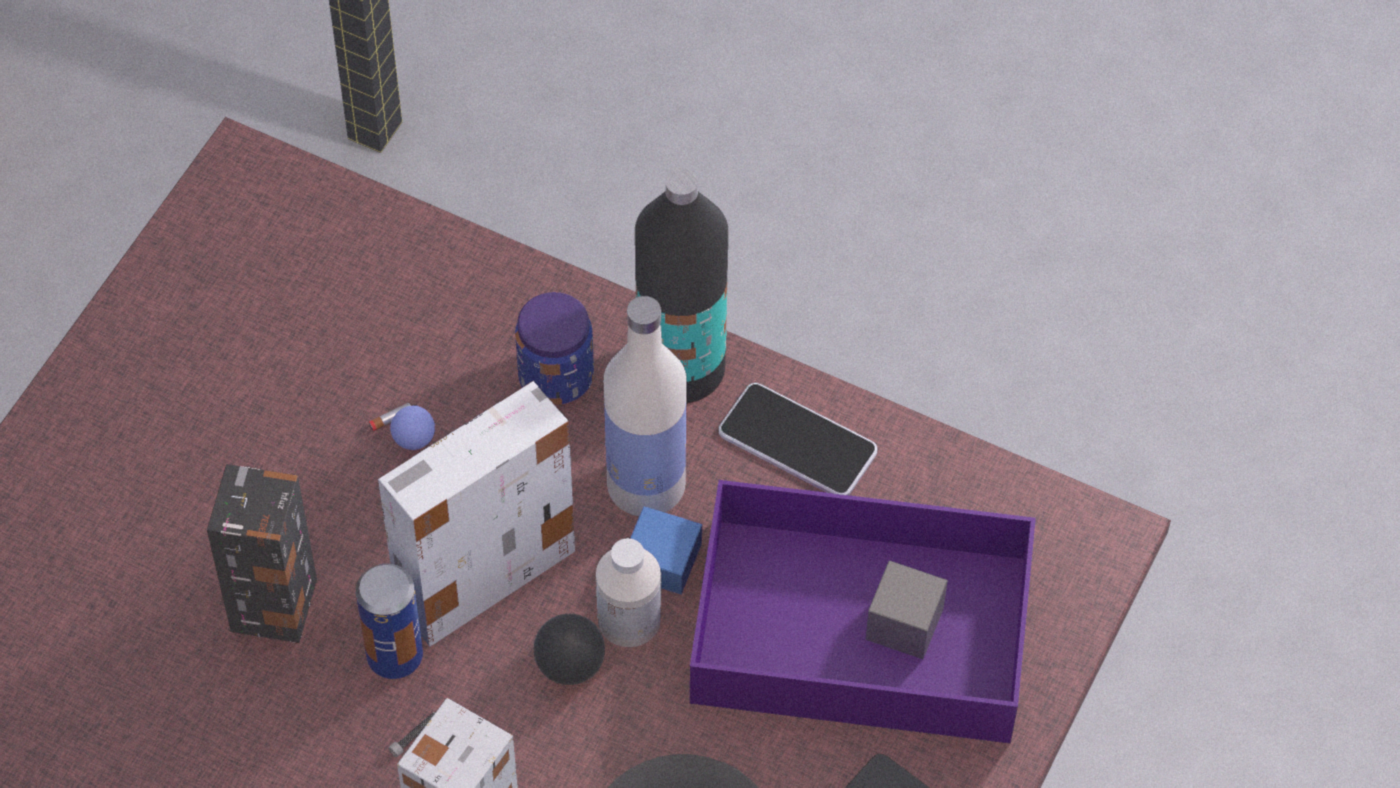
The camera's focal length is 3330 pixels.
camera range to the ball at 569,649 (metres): 3.1
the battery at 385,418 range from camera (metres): 3.3
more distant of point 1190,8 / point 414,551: point 1190,8
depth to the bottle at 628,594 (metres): 3.1
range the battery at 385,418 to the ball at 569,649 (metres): 0.3
